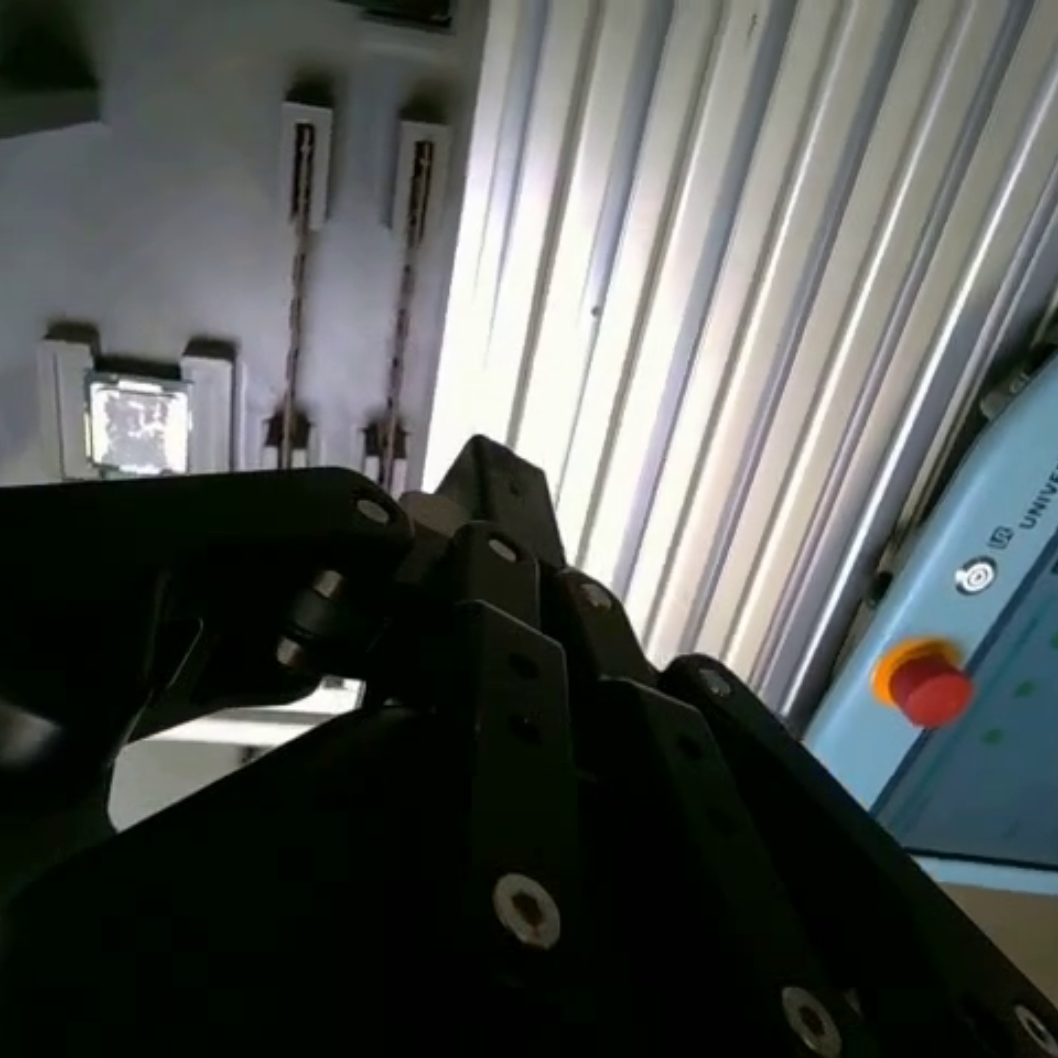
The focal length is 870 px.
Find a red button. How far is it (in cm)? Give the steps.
Position in the image: (931, 693)
Endpoints: (900, 667), (959, 714)
Size in pixels = sqrt((959 - 900)^2 + (714 - 667)^2) = 75 px
Actual size ≈ 2.9 cm
Depth = focal length * actual size / size in pixels = 870 * 2.9 / 75 = 33.6 cm
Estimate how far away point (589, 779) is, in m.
0.094
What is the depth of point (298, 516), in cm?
10.6
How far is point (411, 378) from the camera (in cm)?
32.0
